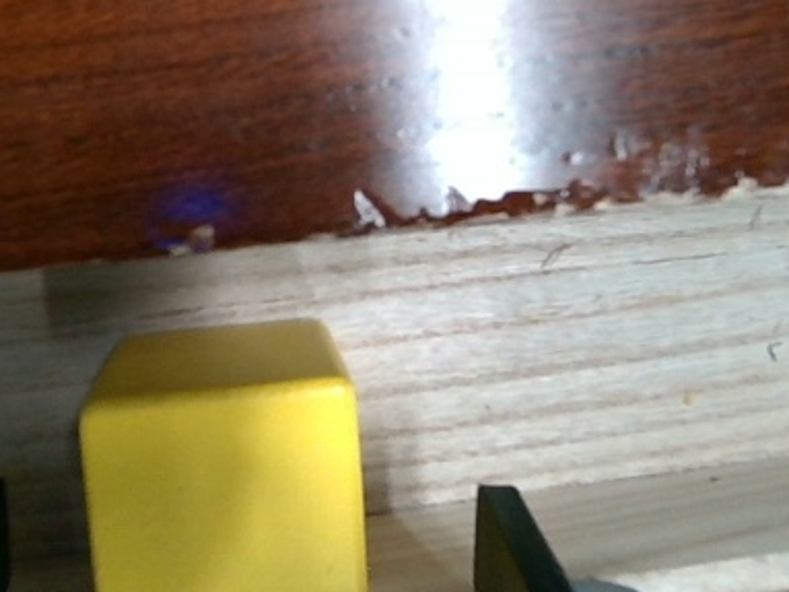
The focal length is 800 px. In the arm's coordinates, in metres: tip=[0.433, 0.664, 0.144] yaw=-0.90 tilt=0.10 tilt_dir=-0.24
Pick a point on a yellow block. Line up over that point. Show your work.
Yellow block: at (221, 442)
Where the gripper would land: (249, 504)
Error right in the image ≈ -0.006 m
Error up in the image ≈ 0.019 m
Image right, in the arm's axes = (cos(yaw), sin(yaw)) = (cos(-0.90), sin(-0.90)) = (0.622, -0.783)
Image up, in the arm's axes = (-sin(yaw), cos(yaw)) = (0.783, 0.622)
Move = error right · image right + error up · image up = -0.006 · (0.622, -0.783) + 0.019 · (0.783, 0.622) = (0.011, 0.017) m
Target = tip + move = (0.433, 0.664) + (0.011, 0.017) = (0.444, 0.681) m
Length of the move = √(0.011² + 0.017²) = 0.02025 m
Already lined up (within 0.02 m)? 0.02025 ≥ 0.02, so no
